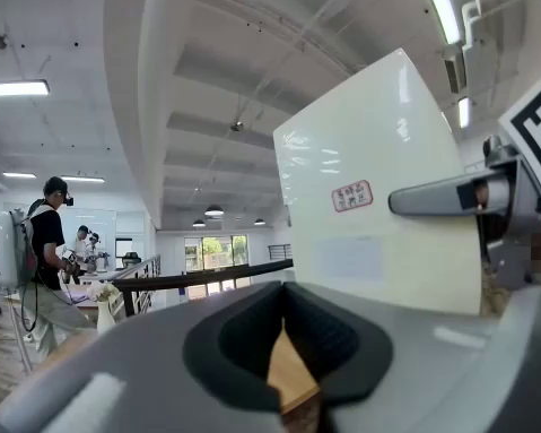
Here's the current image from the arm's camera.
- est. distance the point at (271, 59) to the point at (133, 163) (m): 2.37
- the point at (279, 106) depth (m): 2.85
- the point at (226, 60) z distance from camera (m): 1.87
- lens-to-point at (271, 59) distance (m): 1.92
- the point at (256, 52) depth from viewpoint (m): 1.79
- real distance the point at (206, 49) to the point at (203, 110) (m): 1.32
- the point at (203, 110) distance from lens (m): 2.86
